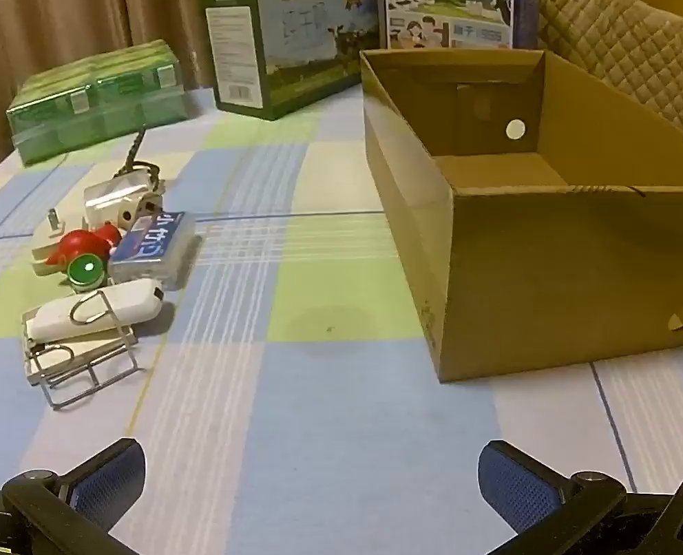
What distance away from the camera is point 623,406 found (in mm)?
284

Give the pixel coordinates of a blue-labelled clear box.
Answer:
(155,248)

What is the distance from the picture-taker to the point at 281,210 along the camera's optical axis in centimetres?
49.9

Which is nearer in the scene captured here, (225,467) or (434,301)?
(225,467)

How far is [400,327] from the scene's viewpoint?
0.357 metres

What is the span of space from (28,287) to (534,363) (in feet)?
1.424

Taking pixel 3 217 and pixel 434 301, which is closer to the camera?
pixel 434 301

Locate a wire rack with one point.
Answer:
(86,372)

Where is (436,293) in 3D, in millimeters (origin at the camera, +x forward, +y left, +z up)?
(299, -55, -9)

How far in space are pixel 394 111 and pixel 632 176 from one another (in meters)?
0.222

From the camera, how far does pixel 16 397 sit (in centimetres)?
31.1

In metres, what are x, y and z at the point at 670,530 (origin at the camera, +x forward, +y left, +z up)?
(0.061, -0.052, -0.038)

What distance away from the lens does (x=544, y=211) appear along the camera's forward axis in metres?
0.243

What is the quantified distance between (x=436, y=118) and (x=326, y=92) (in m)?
0.274

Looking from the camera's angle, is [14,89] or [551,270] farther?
[14,89]

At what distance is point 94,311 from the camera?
350 millimetres

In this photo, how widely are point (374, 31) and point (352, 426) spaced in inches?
28.03

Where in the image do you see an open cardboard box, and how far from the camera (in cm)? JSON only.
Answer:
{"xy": [554, 231], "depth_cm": 25.0}

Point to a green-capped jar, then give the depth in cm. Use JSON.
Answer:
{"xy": [86, 272], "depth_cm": 37.2}

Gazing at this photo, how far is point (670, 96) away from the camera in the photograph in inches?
29.89

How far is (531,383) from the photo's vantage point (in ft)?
1.006
